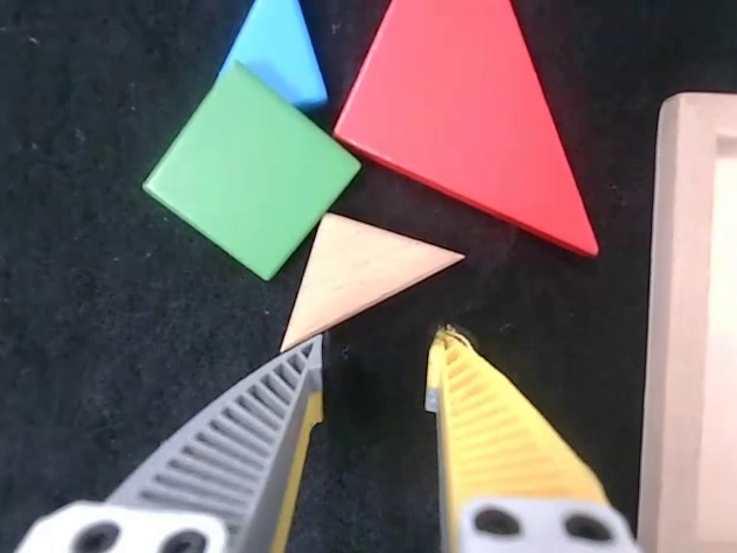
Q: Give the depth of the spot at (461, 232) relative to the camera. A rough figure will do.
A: approx. 13 cm
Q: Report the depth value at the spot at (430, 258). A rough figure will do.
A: approx. 12 cm
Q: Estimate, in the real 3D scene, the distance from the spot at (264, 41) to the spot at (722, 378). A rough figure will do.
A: approx. 14 cm
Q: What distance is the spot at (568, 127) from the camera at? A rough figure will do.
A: approx. 13 cm
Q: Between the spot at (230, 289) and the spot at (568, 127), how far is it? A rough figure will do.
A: approx. 9 cm
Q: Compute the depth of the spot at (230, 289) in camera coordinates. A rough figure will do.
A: approx. 13 cm
